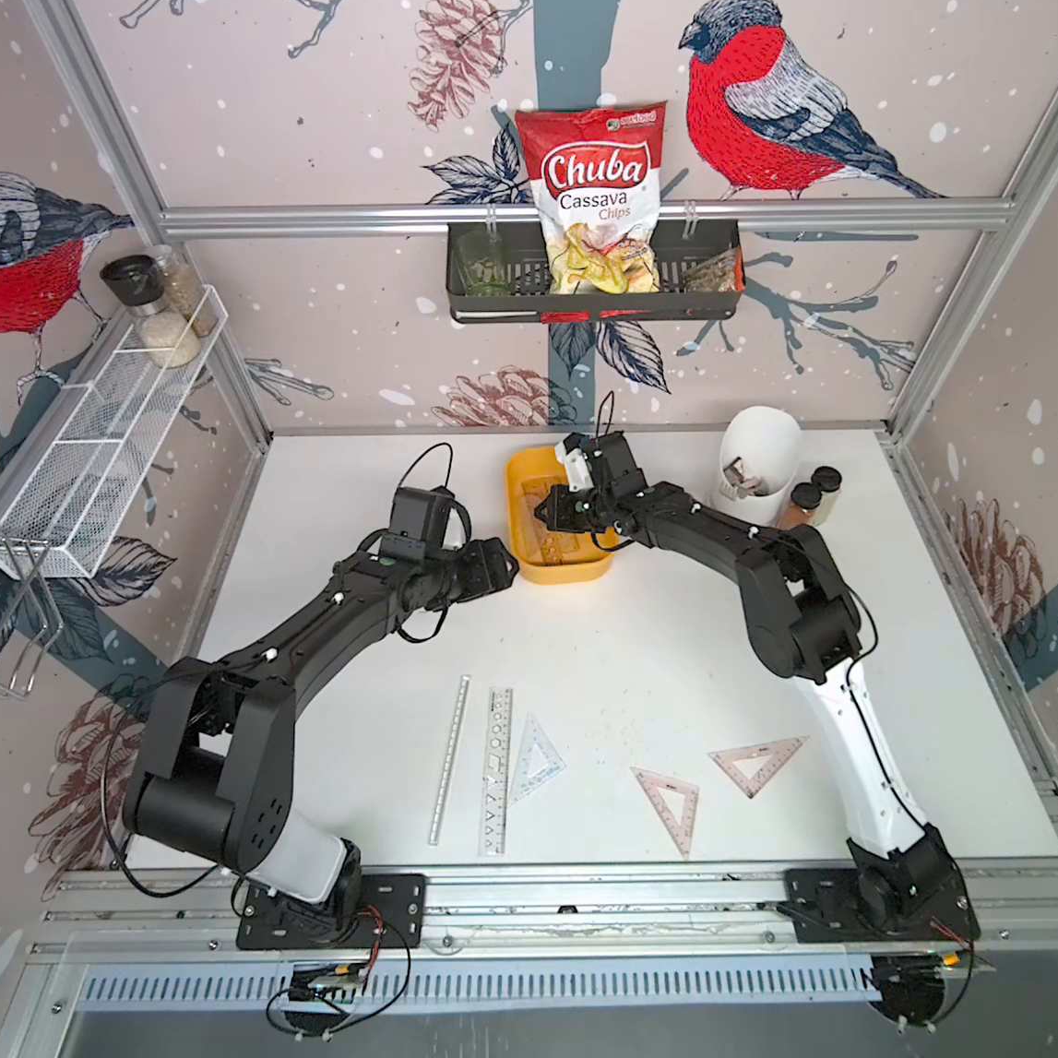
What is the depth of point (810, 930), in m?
0.727
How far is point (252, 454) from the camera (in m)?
1.260
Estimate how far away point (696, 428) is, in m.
1.247
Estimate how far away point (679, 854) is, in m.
0.788
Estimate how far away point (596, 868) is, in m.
0.780
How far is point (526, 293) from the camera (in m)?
0.940
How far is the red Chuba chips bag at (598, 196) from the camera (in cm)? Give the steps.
Edges: (535, 196), (661, 196)
Real span ≈ 15.9 cm
Apparent span = 661 - 535 = 126 px
Focal length ≈ 670 px
Depth = focal length · real span / apparent span = 670 · 15.9 / 126 = 84.5 cm
